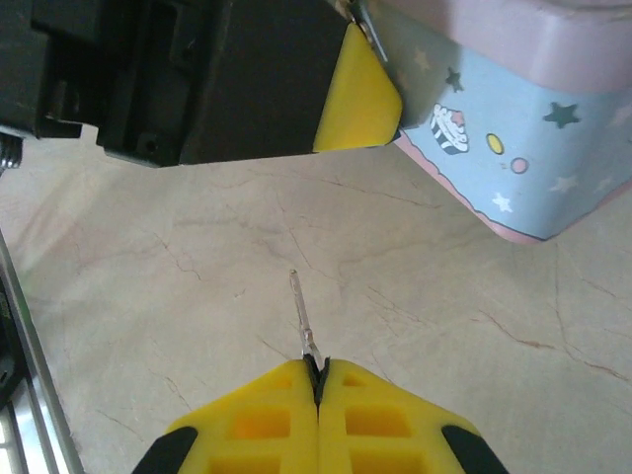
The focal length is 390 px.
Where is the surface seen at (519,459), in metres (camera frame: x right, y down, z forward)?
(0.076, 0.081, 0.140)

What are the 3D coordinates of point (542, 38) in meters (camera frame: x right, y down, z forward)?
(0.046, -0.040, 0.077)

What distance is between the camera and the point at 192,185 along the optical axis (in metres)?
0.302

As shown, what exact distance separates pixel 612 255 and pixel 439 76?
10.1 cm

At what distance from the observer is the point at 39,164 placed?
0.492 m

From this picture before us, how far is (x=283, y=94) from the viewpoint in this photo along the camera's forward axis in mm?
100

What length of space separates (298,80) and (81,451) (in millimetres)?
303

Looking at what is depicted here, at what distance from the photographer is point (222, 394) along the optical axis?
22.1 centimetres

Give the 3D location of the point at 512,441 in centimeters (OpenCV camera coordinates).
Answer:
(7.5, 7.6, 14.3)

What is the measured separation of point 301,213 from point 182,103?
0.138 metres

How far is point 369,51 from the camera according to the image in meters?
0.107

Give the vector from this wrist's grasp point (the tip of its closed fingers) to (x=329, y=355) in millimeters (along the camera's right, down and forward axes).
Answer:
(7, 23, 101)

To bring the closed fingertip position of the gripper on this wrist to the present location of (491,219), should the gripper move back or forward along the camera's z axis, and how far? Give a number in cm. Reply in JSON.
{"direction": "forward", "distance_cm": 2.8}

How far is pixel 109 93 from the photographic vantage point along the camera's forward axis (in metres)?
0.096

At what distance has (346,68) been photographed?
0.339ft

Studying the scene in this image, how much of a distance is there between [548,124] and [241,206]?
20.3cm

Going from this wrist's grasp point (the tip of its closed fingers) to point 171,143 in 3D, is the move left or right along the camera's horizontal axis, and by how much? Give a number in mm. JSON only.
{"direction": "left", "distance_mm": 39}

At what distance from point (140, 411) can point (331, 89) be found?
24.4 cm

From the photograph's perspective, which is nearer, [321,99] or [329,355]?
[321,99]

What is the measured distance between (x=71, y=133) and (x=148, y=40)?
3.2cm

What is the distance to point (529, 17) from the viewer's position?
3.04 inches

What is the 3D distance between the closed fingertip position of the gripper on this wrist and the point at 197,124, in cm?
7.1

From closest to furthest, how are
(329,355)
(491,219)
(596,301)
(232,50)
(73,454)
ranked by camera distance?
1. (232,50)
2. (491,219)
3. (596,301)
4. (329,355)
5. (73,454)

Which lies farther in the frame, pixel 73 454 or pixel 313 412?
pixel 73 454

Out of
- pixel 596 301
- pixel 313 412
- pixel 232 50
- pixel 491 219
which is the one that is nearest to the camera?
pixel 313 412

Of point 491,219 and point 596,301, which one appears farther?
point 596,301

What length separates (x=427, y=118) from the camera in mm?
123
